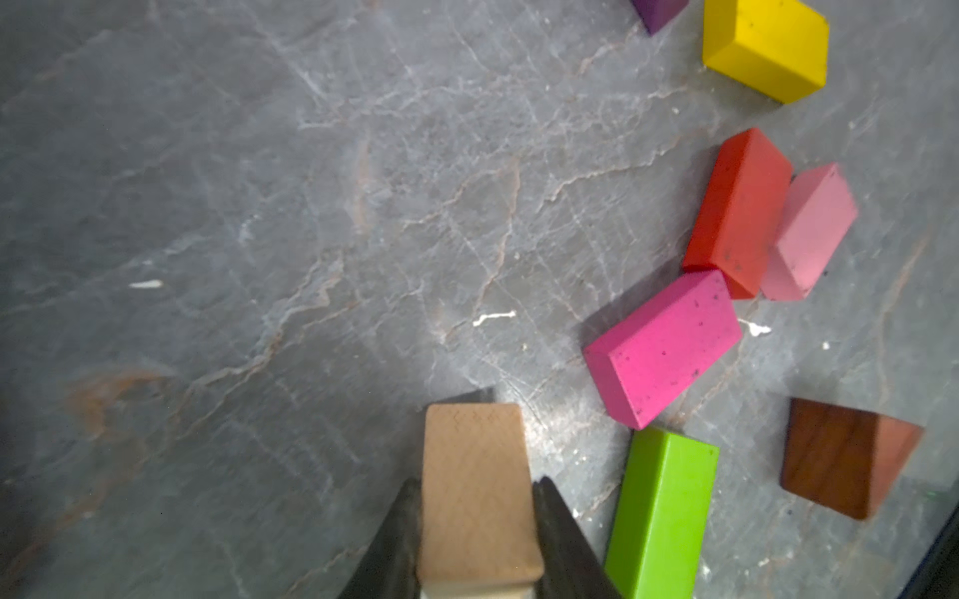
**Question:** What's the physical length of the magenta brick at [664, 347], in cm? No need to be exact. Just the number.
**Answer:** 6

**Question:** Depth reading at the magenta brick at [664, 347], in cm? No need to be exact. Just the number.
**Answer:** 12

